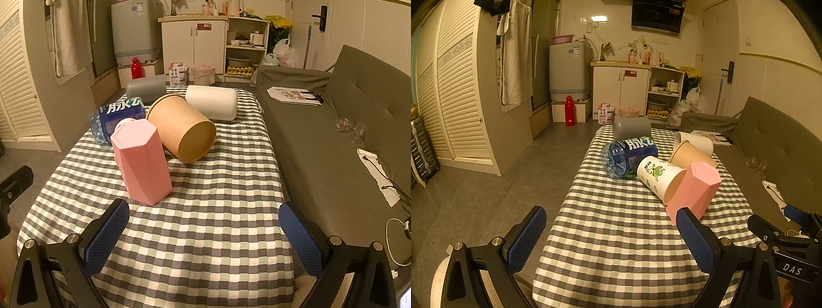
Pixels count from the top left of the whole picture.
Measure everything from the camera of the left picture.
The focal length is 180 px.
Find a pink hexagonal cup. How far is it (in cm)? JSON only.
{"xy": [142, 162], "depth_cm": 17.8}
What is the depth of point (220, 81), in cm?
201.0
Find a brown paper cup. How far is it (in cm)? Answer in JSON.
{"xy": [183, 128], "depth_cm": 23.8}
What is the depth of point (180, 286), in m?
0.140
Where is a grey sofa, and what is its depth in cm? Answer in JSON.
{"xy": [336, 134], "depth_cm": 70.7}
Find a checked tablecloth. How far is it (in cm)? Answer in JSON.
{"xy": [193, 215], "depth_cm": 21.0}
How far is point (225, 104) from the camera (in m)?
0.339
